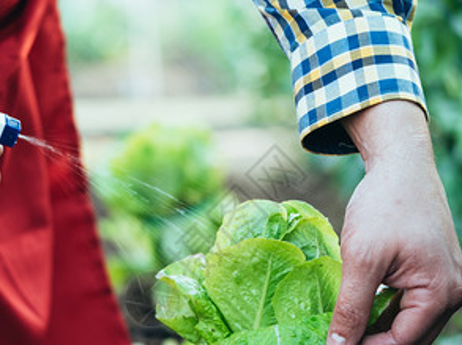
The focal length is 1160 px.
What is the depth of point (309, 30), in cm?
80.5
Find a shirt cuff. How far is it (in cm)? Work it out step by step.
Pixel: (350, 77)
Endpoints: (300, 128), (404, 24)
Apparent size = √((404 − 300)² + (128 − 24)²) = 147 px
Real size ≈ 10.0 cm
Distance from the camera = focal length × real size / apparent size = 1160 × 10.0 / 147 = 78.9 cm
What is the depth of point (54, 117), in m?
1.142
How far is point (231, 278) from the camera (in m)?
0.812
